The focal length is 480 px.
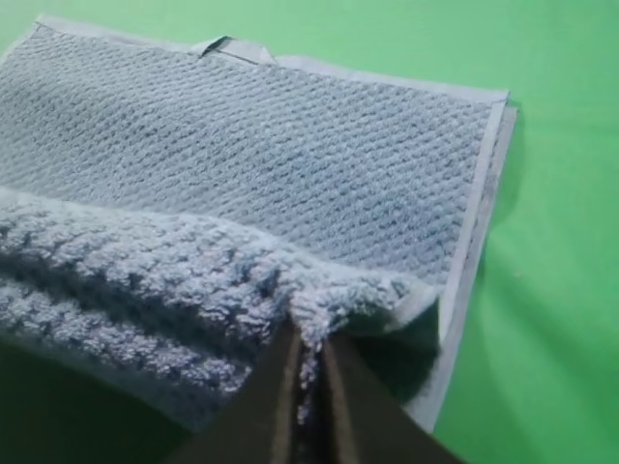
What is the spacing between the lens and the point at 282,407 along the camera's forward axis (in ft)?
0.260

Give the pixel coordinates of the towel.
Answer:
(423, 203)

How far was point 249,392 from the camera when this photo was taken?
84mm

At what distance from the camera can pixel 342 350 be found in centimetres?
10.0

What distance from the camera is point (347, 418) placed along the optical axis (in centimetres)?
7.6

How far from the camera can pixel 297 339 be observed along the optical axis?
4.10 inches

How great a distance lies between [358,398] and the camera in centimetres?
8.2

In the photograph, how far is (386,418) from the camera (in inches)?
3.02
